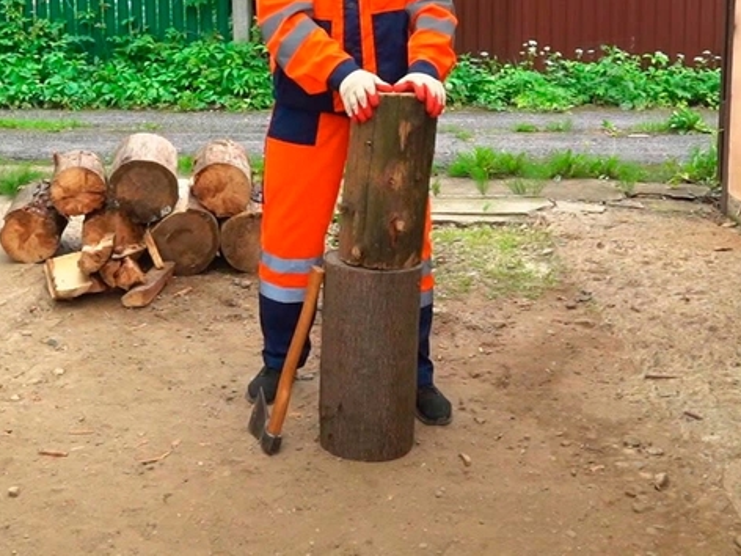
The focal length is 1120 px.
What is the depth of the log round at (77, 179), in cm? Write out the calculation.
Opposite edges: (77, 149), (77, 216)
Real size ~ 30.8 cm
Apparent size = 216 - 149 = 67 px
Depth = focal length * real size / apparent size = 1120 * 30.8 / 67 = 514.9 cm
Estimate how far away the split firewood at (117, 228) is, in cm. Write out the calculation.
Opposite edges: (81, 228), (145, 227)
Real size ~ 28.8 cm
Apparent size = sqrt((145 - 81)**2 + (228 - 227)**2) = 64 px
Depth = focal length * real size / apparent size = 1120 * 28.8 / 64 = 504.0 cm
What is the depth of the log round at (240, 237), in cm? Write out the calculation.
Opposite edges: (253, 201), (251, 274)
Real size ~ 34.0 cm
Apparent size = sqrt((253 - 251)**2 + (274 - 201)**2) = 73 px
Depth = focal length * real size / apparent size = 1120 * 34.0 / 73 = 521.6 cm
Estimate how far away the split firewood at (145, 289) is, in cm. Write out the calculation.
Opposite edges: (124, 307), (172, 262)
Real size ~ 28.1 cm
Apparent size = sqrt((172 - 124)**2 + (307 - 262)**2) = 66 px
Depth = focal length * real size / apparent size = 1120 * 28.1 / 66 = 476.8 cm
